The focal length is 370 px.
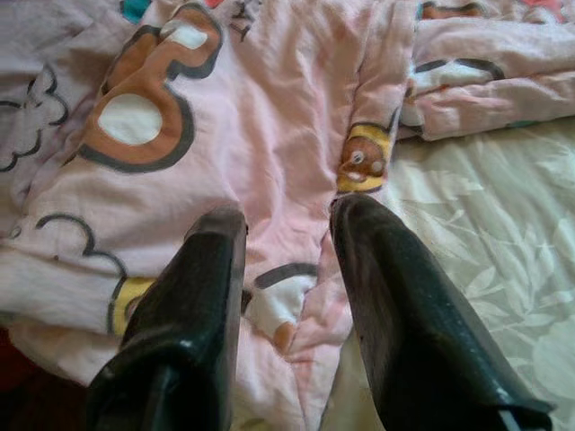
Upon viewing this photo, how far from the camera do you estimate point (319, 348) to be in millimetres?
268

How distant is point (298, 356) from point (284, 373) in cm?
1.6

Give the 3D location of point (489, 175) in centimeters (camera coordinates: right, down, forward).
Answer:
(20.5, -3.7, 35.4)

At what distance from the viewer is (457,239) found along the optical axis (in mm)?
322

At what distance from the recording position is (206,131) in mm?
285

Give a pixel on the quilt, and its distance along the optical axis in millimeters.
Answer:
(269, 117), 331 millimeters

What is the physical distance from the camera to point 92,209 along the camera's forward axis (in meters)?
0.240

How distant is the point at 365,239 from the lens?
0.247 ft

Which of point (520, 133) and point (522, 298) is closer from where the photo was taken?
point (522, 298)

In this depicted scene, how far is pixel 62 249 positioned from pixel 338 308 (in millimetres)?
199

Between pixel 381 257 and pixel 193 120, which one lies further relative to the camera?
pixel 193 120

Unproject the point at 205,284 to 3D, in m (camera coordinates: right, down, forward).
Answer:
(-0.014, 0.012, 0.062)

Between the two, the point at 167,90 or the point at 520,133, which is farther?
the point at 520,133

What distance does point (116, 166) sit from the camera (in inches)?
9.85

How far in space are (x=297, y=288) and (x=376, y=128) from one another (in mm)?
167

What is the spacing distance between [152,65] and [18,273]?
17.6 centimetres

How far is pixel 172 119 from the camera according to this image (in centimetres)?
27.3

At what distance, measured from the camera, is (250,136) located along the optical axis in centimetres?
31.4
